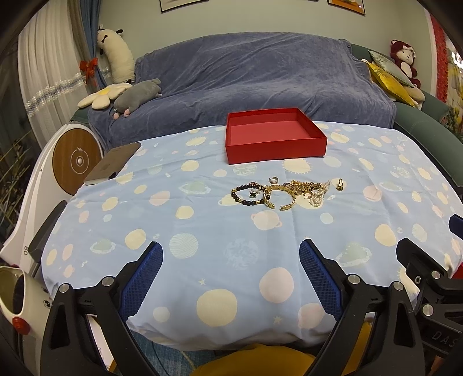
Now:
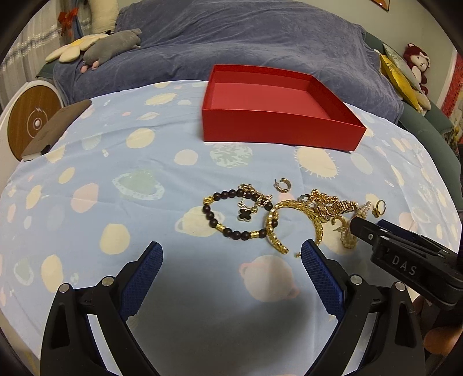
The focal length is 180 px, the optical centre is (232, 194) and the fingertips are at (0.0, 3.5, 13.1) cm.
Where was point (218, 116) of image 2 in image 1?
[235, 149]
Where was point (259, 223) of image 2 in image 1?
[260, 197]
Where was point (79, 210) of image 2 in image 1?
[157, 204]
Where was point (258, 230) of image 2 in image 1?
[260, 199]
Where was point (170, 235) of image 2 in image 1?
[215, 207]
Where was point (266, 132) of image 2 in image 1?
[263, 154]
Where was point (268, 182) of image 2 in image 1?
[265, 180]
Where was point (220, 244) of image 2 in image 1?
[241, 208]
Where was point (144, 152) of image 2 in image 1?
[195, 172]
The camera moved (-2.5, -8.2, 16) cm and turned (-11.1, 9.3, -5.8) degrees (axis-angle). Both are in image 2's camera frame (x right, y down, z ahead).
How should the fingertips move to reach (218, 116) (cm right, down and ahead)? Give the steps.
Same point in image 1: (235, 149)
Lens distortion: small
Without the rotation = (235, 149) rotated by (11.1, -9.3, 5.8) degrees = (212, 108)
Disparity in y = 108 - 116 = -8 px, too small to triangulate
Depth ~ 20.0 cm
Right of the camera ~ -1.7 cm
Down from the camera ~ -9.3 cm
Offset = (right, down, depth) - fingertips = (-1.7, -9.3, 20.0) - (0.0, 3.5, 13.1) = (-1.7, -12.8, 6.9) cm
Would closing now pinch that exact spot? no
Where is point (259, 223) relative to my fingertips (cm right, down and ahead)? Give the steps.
Same point in image 1: (260, 197)
Lens distortion: small
Without the rotation = (260, 197) rotated by (11.1, -9.3, 5.8) degrees = (232, 163)
Disparity in y = 163 - 223 = -60 px
Pixels from centre = 163 - 194 = -31 px
Depth = (focal length * move down - pixels from centre * move ahead) / disparity = (180 * (-8.2) - (-31) * 16) / (-60) = (-1476 - (-496)) / (-60) = -980 / (-60) = 16.3 cm
Right of the camera = (x - centre x) * depth / focal length = (259 - 232) * 16.3 / 180 = 2.4 cm
Down from the camera = (y - centre y) * depth / focal length = (223 - 194) * 16.3 / 180 = 2.6 cm
Offset = (right, down, depth) - fingertips = (2.4, 2.6, 16.3) - (0.0, 3.5, 13.1) = (2.4, -0.9, 3.2) cm
Would closing now pinch that exact spot? no
